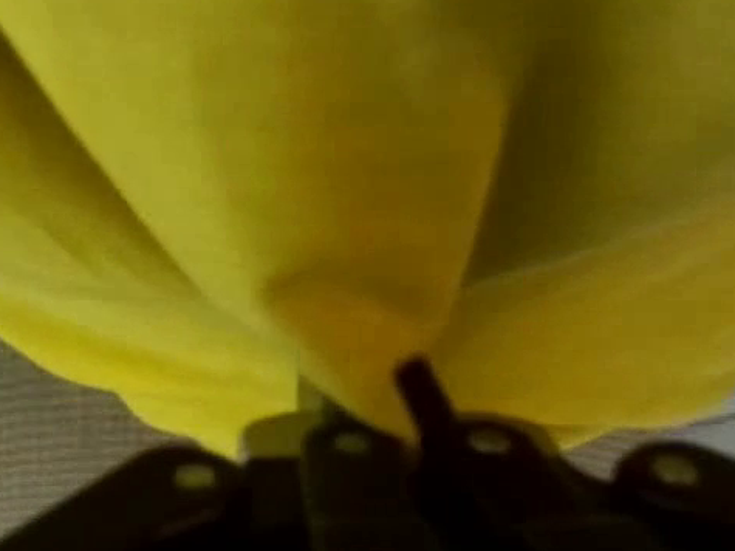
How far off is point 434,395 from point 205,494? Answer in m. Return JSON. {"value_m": 0.039}
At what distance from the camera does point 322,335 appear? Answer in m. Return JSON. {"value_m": 0.146}
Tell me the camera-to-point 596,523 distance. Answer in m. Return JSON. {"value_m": 0.110}
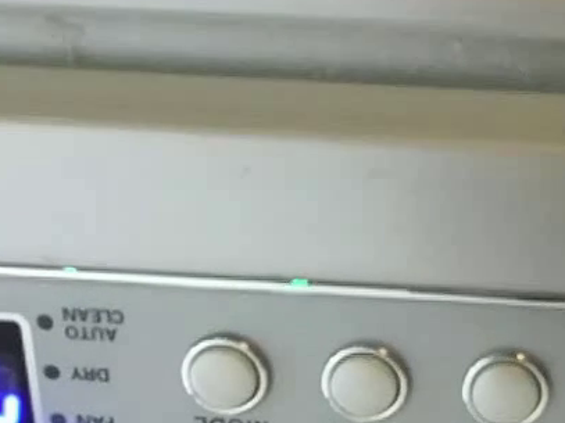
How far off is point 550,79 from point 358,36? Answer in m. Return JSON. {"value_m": 0.034}
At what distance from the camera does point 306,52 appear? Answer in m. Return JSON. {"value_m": 0.185}
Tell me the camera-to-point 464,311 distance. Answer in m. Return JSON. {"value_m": 0.176}
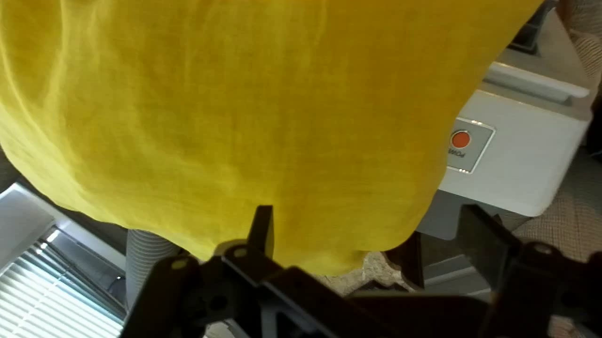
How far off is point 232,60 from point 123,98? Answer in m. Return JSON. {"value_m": 0.069}
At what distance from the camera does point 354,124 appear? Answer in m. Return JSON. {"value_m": 0.188}
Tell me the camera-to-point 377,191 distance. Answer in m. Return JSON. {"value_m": 0.213}
